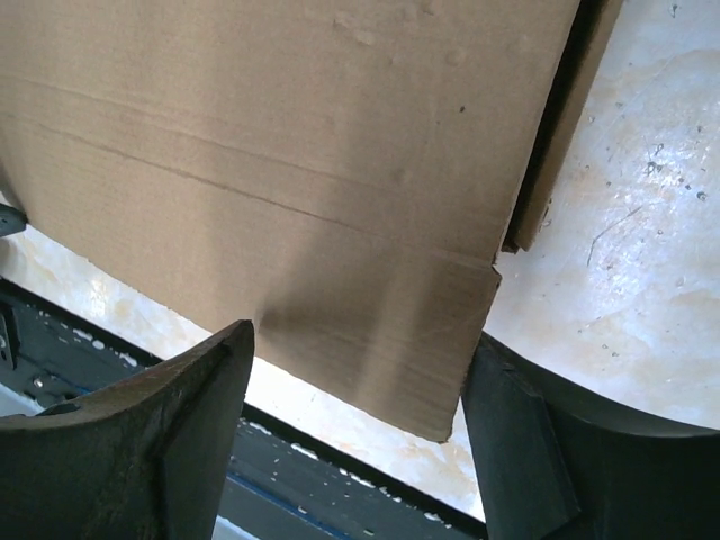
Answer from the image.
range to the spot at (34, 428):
5.0 centimetres
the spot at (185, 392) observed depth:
8.9 centimetres
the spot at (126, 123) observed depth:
16.6 centimetres
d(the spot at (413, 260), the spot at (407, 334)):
2.3 centimetres
